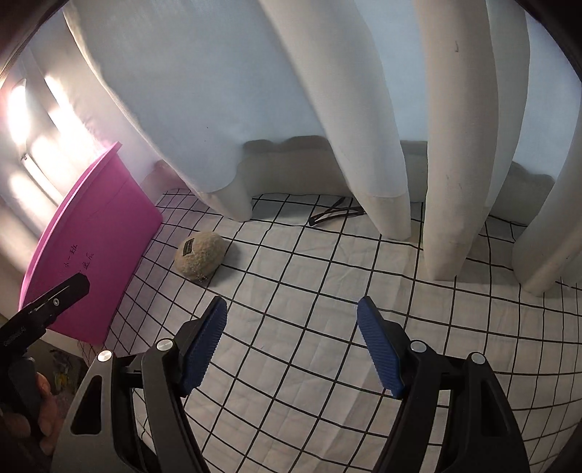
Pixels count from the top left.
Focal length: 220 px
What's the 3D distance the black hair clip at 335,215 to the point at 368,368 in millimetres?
184
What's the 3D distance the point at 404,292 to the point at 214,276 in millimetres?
232
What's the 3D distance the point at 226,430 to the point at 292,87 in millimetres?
369
